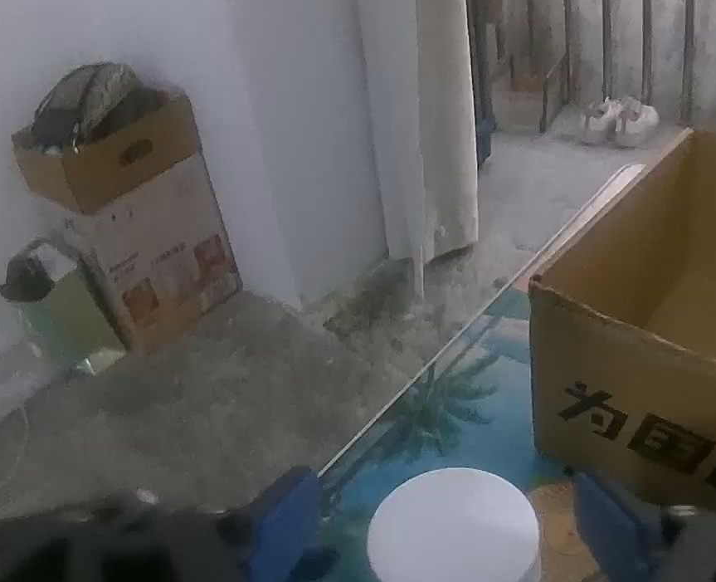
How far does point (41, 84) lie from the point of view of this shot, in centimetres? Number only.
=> 137.3
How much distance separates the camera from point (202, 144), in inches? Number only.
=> 50.2
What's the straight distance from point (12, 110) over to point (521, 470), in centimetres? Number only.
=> 151.1
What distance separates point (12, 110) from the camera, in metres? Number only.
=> 1.346
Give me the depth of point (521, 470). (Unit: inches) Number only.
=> 12.8
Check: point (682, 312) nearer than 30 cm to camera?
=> no
